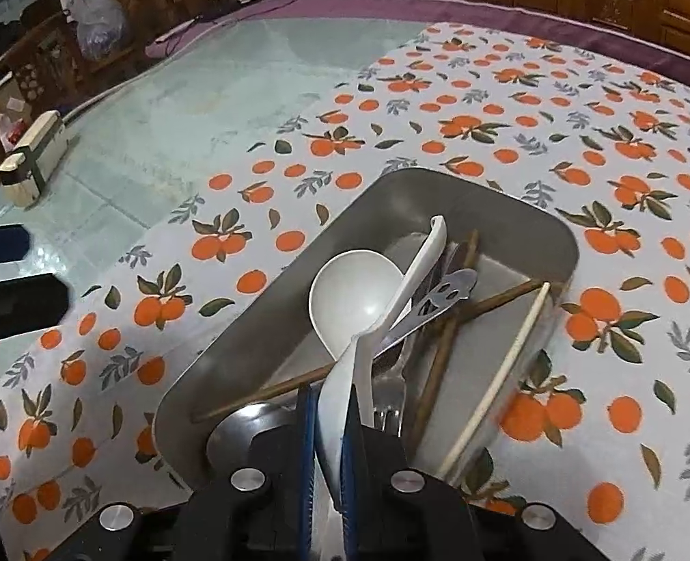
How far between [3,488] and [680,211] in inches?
21.82

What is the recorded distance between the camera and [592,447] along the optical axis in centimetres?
17.2

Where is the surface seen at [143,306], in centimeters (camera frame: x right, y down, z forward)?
(-14.8, 1.9, 28.6)

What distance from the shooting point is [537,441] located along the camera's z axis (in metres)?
0.18

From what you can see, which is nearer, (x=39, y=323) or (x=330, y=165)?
(x=39, y=323)

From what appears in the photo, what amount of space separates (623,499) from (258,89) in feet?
1.84

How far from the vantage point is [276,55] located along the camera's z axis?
58.6 cm

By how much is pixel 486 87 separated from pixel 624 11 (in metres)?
0.85

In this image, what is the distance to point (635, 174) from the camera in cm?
28.6

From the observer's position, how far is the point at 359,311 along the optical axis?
0.22m

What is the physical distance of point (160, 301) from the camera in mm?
286

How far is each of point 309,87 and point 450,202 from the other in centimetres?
31.4

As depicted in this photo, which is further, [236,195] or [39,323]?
[236,195]

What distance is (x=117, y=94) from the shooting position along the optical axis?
0.66 metres

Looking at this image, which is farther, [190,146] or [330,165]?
[190,146]

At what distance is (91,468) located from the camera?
20.7cm

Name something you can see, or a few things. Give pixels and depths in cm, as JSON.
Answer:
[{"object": "metal tray", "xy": [506, 215], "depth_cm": 22.3}, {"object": "small wooden-and-black box", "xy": [34, 160], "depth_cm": 45.2}, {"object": "white plastic spoon", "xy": [390, 310], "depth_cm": 18.8}, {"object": "white ladle spoon", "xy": [348, 292], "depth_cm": 22.7}, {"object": "pale chopstick", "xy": [499, 375], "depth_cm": 20.4}]

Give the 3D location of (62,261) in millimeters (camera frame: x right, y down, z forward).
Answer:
(-288, -22, 360)
